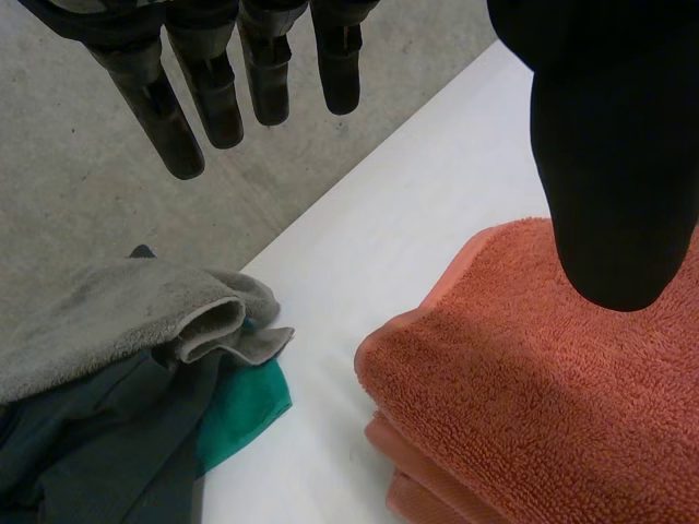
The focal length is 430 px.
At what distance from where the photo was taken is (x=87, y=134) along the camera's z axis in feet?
2.02

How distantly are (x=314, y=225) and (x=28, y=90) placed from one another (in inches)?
16.94

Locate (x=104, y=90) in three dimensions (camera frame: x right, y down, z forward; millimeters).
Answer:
(-357, -255, 617)

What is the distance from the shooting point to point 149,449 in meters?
0.31

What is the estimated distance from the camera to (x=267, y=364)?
0.41 metres

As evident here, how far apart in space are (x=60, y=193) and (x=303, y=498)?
57.6cm

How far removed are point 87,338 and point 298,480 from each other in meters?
0.21

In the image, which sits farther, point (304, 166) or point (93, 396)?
point (304, 166)

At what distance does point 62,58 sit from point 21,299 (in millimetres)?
347

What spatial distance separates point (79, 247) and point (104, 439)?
1.349 feet

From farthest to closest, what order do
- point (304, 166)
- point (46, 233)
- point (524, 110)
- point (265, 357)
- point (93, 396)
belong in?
1. point (304, 166)
2. point (46, 233)
3. point (524, 110)
4. point (265, 357)
5. point (93, 396)

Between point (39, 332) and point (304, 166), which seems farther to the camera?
point (304, 166)

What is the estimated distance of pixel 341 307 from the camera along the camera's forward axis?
42.5 cm

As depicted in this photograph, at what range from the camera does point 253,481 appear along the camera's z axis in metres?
0.31

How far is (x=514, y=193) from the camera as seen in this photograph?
1.286 ft

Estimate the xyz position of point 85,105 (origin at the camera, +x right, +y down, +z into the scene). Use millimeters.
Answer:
(-380, -230, 610)

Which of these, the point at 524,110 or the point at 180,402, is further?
the point at 524,110

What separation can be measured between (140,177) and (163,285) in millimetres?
352

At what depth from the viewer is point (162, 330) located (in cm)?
32.8

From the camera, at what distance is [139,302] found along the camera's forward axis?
1.243 ft

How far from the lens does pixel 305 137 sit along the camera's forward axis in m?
0.76

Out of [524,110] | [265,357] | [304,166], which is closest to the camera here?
[265,357]

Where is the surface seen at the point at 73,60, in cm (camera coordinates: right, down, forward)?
(-38.8, -28.8, 59.5)
